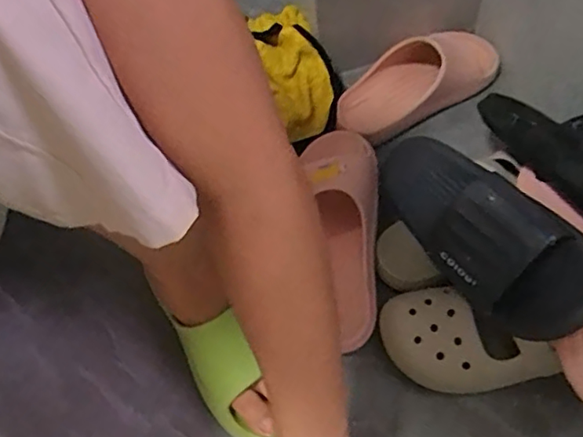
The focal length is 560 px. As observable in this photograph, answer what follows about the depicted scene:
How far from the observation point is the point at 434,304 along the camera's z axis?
0.542m

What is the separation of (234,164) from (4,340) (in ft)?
1.498

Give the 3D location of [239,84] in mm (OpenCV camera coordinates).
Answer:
(-25, -66, 282)

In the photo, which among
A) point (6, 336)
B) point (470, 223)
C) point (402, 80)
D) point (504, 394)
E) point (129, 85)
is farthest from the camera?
point (402, 80)

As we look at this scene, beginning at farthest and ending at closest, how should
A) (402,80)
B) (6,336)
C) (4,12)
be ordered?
(402,80)
(6,336)
(4,12)

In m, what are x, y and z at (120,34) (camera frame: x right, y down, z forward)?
(-0.072, -0.077, 0.243)

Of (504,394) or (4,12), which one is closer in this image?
(4,12)

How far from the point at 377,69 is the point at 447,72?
8.9cm

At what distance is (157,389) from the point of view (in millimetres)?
572

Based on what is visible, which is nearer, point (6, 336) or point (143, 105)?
point (143, 105)

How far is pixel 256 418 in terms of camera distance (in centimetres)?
51.7

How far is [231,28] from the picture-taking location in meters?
0.273

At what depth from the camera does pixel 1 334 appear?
61.3cm

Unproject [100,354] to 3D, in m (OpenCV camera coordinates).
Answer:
(-0.201, 0.144, 0.599)

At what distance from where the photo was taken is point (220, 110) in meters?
0.276

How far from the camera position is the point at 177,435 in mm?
551

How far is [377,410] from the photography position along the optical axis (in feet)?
1.776

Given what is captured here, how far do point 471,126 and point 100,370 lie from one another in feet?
1.698

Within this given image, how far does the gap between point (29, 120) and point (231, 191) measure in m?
0.096

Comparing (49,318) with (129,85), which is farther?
(49,318)

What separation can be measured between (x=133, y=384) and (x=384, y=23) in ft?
1.733

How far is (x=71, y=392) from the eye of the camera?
1.907 feet
